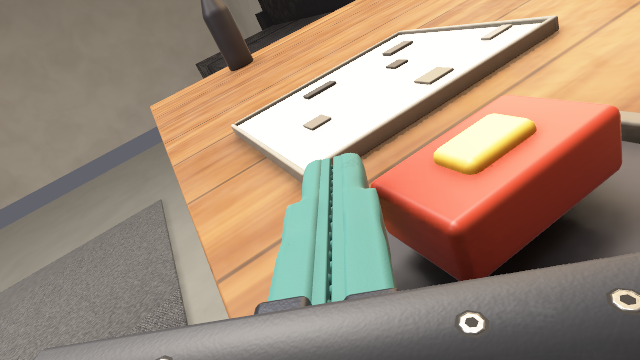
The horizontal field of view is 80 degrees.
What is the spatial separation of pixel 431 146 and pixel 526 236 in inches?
1.97

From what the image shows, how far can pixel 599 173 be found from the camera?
13.6 centimetres

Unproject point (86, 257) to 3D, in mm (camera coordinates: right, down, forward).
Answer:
(-1555, 516, 2548)

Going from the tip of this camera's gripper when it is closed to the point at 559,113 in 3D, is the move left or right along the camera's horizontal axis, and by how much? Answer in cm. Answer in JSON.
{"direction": "right", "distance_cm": 8.1}

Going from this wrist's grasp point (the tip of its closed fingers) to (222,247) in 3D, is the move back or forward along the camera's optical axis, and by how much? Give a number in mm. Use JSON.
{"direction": "forward", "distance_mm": 106}

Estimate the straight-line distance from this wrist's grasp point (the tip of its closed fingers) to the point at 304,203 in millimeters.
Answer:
35

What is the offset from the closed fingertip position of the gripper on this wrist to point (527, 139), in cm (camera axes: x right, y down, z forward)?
(6.6, -1.4, -1.7)

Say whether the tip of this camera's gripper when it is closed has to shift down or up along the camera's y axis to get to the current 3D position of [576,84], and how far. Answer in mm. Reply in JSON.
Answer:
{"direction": "up", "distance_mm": 62}

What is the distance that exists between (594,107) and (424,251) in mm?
79

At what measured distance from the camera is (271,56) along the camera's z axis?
3.010 ft

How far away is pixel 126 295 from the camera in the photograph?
1.931 meters

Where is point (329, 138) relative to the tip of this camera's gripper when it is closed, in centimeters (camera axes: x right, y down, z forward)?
(0.1, -3.4, 16.4)

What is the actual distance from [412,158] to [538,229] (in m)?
0.052

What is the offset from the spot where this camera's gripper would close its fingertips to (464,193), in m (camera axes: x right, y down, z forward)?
(0.040, 0.005, -0.028)

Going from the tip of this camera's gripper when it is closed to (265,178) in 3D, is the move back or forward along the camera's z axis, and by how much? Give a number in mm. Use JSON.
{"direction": "forward", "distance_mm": 174}

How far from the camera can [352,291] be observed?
8.4 cm

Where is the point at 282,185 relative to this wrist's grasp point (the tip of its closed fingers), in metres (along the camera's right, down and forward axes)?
(-0.037, 0.005, 0.149)

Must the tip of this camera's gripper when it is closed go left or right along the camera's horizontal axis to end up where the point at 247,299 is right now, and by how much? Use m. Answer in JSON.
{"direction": "left", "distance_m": 0.045}

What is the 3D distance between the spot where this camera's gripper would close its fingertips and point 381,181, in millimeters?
17

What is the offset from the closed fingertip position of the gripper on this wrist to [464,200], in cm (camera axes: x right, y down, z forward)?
(3.9, 0.7, -3.1)
